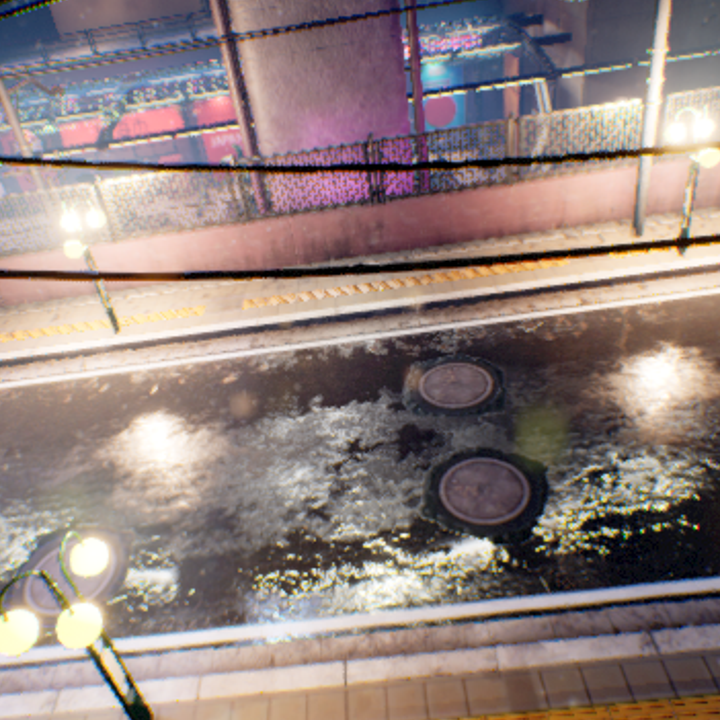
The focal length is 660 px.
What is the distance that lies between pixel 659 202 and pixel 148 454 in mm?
10131

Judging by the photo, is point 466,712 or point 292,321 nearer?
point 466,712

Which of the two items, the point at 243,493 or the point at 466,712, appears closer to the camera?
the point at 466,712

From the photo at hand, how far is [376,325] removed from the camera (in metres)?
11.2

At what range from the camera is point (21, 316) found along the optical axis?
1271cm

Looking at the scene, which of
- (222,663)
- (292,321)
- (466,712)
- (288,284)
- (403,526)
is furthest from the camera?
(288,284)

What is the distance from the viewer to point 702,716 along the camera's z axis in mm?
5432

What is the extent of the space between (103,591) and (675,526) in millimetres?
6336

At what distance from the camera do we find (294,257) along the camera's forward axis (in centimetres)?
1273

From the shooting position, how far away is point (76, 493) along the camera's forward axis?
8751 mm

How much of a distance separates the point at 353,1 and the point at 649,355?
7981 mm

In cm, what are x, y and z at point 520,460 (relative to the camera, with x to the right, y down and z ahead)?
(196, 123, 823)

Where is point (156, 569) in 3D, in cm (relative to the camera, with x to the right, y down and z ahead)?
(-236, 240, 756)

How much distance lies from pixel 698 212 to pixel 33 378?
12.5 meters

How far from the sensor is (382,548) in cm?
741

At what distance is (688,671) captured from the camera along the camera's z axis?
18.8ft

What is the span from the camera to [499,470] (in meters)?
8.14

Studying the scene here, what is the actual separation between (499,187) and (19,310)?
9691 millimetres

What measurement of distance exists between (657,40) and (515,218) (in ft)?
11.9

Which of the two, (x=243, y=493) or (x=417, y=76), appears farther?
(x=417, y=76)

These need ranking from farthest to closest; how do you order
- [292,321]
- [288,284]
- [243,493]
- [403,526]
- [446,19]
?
[446,19]
[288,284]
[292,321]
[243,493]
[403,526]

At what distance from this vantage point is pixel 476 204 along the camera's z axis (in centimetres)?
1228

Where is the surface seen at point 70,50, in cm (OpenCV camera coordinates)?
(-2116, -2263, 4665)
